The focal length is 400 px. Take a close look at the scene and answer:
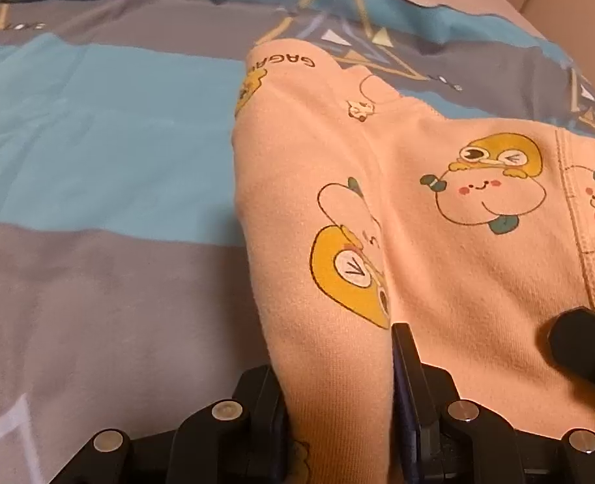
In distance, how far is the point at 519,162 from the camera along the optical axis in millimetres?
128

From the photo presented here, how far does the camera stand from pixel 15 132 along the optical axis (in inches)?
10.65

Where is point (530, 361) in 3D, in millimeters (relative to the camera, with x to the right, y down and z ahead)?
(71, 38, 105)

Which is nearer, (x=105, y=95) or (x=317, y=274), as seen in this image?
(x=317, y=274)

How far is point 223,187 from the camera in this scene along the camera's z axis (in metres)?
0.294

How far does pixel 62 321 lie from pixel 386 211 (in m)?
0.186

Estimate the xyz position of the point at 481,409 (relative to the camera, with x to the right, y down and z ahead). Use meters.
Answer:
(0.038, 0.036, 0.073)

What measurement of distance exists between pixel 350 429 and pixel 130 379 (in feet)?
0.511

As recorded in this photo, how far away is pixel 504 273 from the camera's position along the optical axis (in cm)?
11.7

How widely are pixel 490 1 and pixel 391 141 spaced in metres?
0.923

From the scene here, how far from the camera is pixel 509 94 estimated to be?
534 mm

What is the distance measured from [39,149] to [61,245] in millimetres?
102

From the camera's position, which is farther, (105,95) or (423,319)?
(105,95)

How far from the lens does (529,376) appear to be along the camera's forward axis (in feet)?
0.343

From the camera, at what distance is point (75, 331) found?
0.199 metres

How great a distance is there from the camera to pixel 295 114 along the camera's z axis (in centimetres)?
13.0

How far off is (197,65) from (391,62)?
0.903 feet

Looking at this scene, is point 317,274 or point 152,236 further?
point 152,236

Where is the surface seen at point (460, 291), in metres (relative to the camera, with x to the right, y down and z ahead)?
(0.052, 0.016, 0.121)

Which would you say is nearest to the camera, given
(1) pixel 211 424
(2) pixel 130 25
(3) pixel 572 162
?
(1) pixel 211 424

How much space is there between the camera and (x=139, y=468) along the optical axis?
0.221 ft

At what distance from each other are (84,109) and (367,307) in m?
0.323

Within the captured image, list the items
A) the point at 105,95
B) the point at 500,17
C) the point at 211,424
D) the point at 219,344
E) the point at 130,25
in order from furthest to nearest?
1. the point at 500,17
2. the point at 130,25
3. the point at 105,95
4. the point at 219,344
5. the point at 211,424
